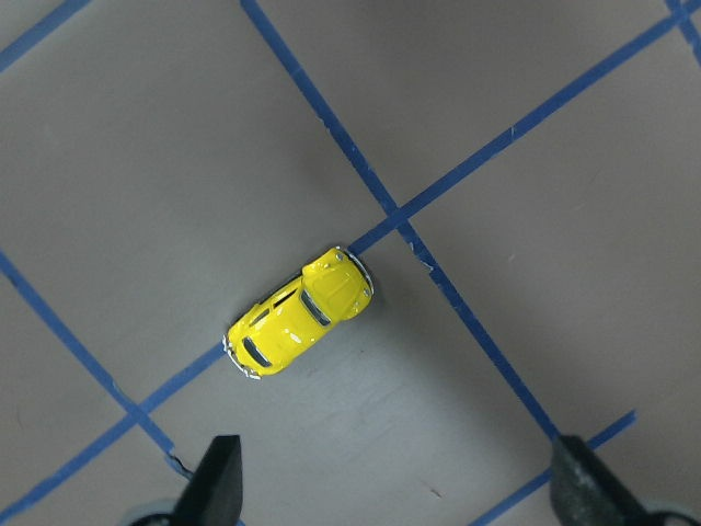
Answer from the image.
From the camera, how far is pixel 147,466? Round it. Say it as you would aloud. Thirty-nine centimetres.
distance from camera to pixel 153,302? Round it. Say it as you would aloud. Thirty-seven centimetres.
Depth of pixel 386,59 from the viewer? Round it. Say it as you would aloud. Thirty-five centimetres.
